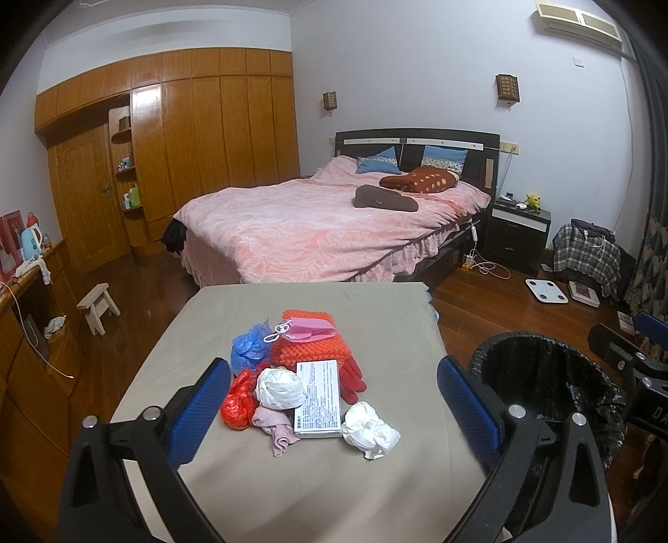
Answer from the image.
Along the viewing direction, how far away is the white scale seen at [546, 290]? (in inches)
about 51.8 in

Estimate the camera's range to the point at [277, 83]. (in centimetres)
about 270.8 cm

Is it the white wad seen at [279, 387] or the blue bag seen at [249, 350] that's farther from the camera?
the blue bag

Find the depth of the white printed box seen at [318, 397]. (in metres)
about 0.298 m

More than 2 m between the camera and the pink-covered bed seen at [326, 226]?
no

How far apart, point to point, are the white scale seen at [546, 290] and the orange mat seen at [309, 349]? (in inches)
about 69.9 in

